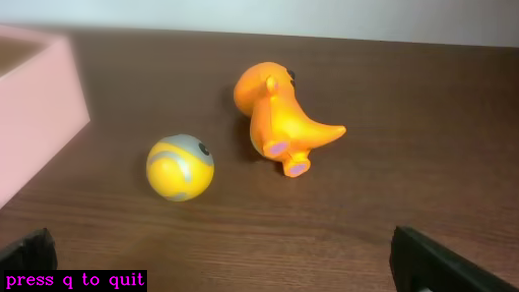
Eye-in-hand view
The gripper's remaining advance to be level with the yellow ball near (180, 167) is 17 centimeters.
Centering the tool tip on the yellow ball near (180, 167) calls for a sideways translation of 3 centimeters left.
